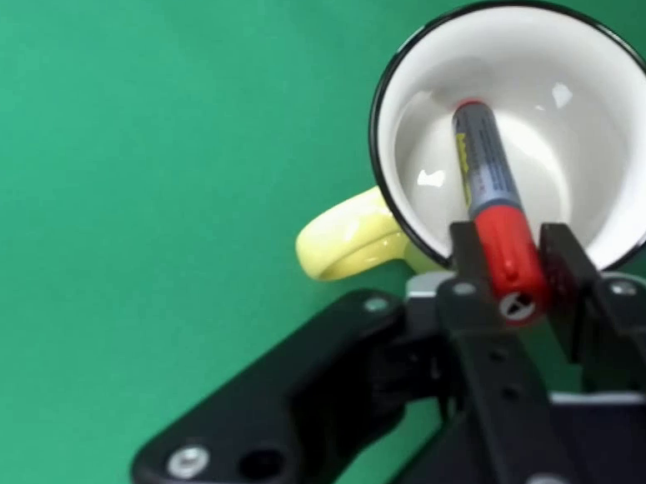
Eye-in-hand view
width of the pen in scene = 0.014 metres
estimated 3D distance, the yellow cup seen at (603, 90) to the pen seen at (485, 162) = 0.044 metres
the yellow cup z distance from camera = 0.188 metres
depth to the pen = 0.182 metres
